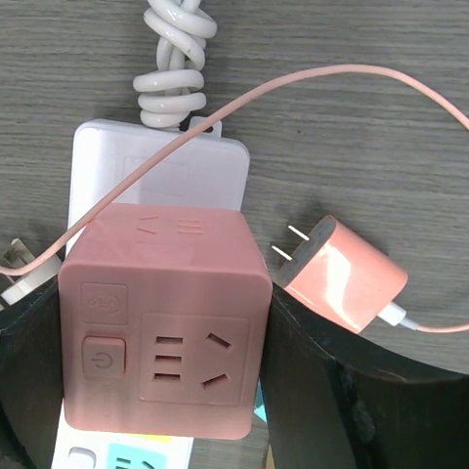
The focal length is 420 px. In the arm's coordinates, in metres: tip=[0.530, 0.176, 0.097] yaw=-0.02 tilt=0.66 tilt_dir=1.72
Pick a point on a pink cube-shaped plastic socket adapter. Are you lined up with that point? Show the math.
Pink cube-shaped plastic socket adapter: pixel (161, 313)
Going straight down, the gripper lands at: (164, 283)
Gap right in the image ≈ 0.005 m
Gap up in the image ≈ 0.005 m (as if seen from straight overhead; perspective puts the point's pixel below the landing spot)
Image right, in the arm's axes = (cos(yaw), sin(yaw)) = (cos(-0.02), sin(-0.02)) = (1.000, -0.020)
Image up, in the arm's axes = (-sin(yaw), cos(yaw)) = (0.020, 1.000)
Move = gap right · image right + gap up · image up = 0.005 · (1.000, -0.020) + 0.005 · (0.020, 1.000) = (0.005, 0.005) m
Goal = tip + move = (0.530, 0.176) + (0.005, 0.005) = (0.535, 0.181) m
Length of the move = √(0.005² + 0.005²) = 0.007 m
Lined up (within 0.02 m)? 0.007 < 0.02, so yes
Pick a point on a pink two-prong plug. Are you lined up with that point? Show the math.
Pink two-prong plug: pixel (343, 273)
Going straight down, the gripper lands at: (164, 283)
Gap right in the image ≈ 0.074 m
Gap up in the image ≈ -0.011 m (as if seen from straight overhead; perspective puts the point's pixel above the landing spot)
Image right, in the arm's axes = (cos(yaw), sin(yaw)) = (cos(-0.02), sin(-0.02)) = (1.000, -0.020)
Image up, in the arm's axes = (-sin(yaw), cos(yaw)) = (0.020, 1.000)
Move = gap right · image right + gap up · image up = 0.074 · (1.000, -0.020) + (-0.011) · (0.020, 1.000) = (0.074, -0.012) m
Goal = tip + move = (0.530, 0.176) + (0.074, -0.012) = (0.604, 0.164) m
Length of the move = √(0.074² + (-0.012)²) = 0.075 m
Lined up (within 0.02 m)? 0.075 ≥ 0.02, so no
